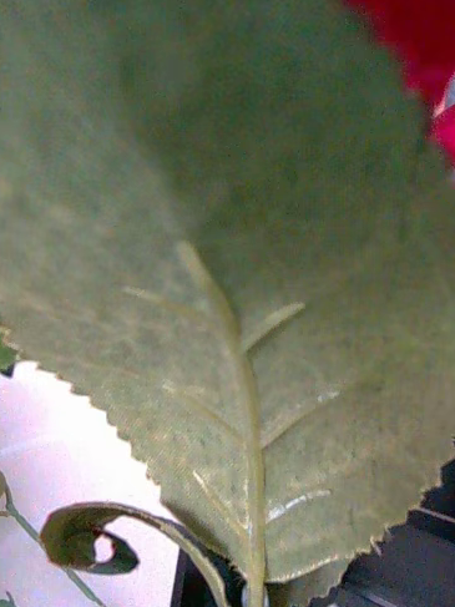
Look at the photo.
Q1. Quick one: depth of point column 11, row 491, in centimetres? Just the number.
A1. 46.5

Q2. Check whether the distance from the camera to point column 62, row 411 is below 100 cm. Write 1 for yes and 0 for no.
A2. 1

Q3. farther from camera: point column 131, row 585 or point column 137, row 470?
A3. point column 137, row 470

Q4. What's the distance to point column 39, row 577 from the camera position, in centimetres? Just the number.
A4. 42.4

